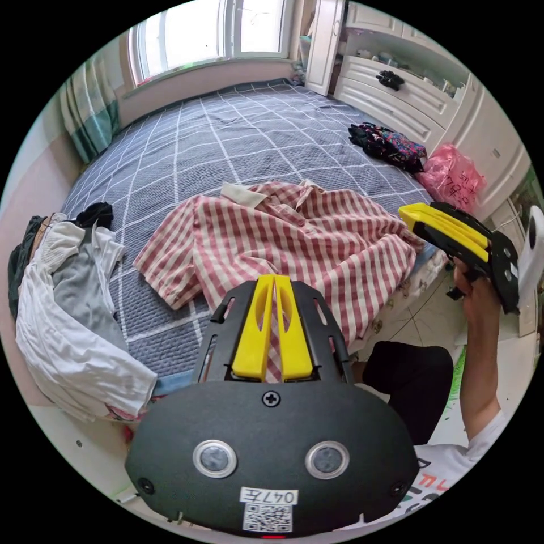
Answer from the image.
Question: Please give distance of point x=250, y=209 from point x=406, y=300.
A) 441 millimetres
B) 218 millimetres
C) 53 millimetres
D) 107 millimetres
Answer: A

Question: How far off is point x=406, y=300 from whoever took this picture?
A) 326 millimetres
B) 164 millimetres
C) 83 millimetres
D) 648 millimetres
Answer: A

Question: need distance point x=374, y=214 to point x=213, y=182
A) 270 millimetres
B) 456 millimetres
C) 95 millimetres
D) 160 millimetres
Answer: B

